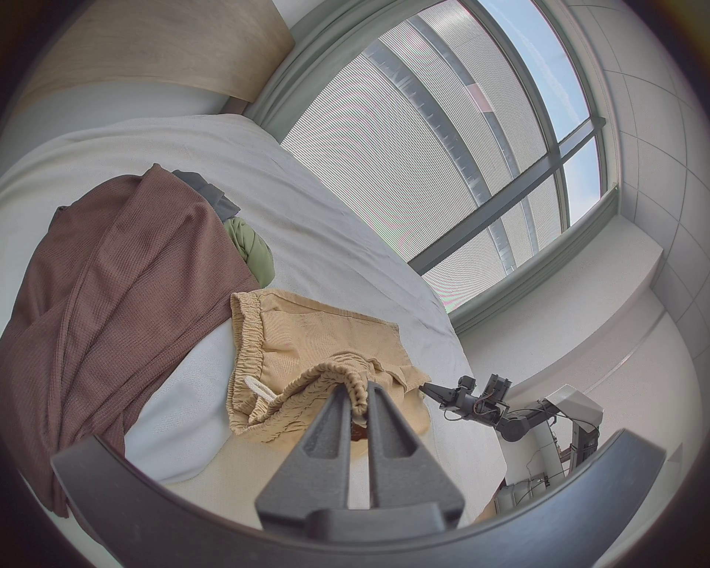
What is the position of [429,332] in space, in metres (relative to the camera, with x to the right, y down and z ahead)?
(0.351, 0.228, 0.842)

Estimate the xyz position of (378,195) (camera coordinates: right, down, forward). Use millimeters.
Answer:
(166, -609, 1234)

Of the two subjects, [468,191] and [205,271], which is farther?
[468,191]

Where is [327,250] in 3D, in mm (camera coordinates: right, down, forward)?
(-77, -96, 548)

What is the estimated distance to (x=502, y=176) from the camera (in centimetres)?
113.9

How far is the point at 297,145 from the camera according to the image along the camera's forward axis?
96.3 cm

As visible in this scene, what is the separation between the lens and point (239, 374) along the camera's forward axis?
6.03 inches

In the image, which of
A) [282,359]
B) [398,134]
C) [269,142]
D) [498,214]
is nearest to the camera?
[282,359]

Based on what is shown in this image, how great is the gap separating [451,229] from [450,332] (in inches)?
32.77

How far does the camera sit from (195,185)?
0.719 ft

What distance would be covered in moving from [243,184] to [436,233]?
1.433 metres

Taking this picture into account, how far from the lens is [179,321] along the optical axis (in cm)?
14.3

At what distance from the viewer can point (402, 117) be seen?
90.2cm

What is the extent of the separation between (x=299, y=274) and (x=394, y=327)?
0.323 metres

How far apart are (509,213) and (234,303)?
5.993 ft

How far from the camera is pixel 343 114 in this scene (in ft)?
2.877

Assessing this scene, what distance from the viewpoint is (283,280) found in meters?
0.350

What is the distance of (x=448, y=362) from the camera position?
0.810 metres

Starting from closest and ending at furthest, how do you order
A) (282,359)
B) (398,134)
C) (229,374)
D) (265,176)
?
1. (229,374)
2. (282,359)
3. (265,176)
4. (398,134)

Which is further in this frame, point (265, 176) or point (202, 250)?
point (265, 176)

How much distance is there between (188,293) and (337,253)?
460mm

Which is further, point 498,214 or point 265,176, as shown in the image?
point 498,214

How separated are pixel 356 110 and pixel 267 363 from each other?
128.8cm
